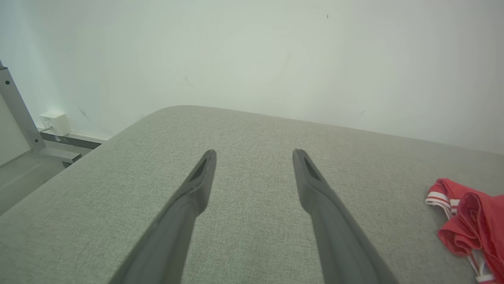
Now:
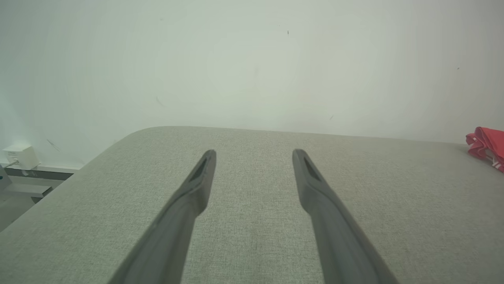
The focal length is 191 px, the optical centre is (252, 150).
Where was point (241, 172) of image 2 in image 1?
[269, 158]
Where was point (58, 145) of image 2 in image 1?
[89, 115]
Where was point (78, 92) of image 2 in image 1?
[111, 64]
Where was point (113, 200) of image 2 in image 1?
[142, 171]
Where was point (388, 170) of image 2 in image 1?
[426, 173]
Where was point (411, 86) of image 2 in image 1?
[458, 86]
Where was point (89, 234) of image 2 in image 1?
[117, 201]
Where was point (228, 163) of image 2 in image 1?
[255, 147]
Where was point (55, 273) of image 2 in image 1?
[83, 235]
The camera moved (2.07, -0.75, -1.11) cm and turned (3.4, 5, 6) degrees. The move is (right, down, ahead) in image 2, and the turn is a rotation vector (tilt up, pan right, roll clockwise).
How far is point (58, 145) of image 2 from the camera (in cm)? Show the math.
Same point in image 1: (89, 115)
Lens distortion: too large to triangulate
Depth by eye: about 71.0 cm
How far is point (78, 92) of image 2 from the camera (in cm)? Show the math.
Same point in image 1: (111, 64)
Lens distortion: too large to triangulate
Depth by eye: about 62.0 cm
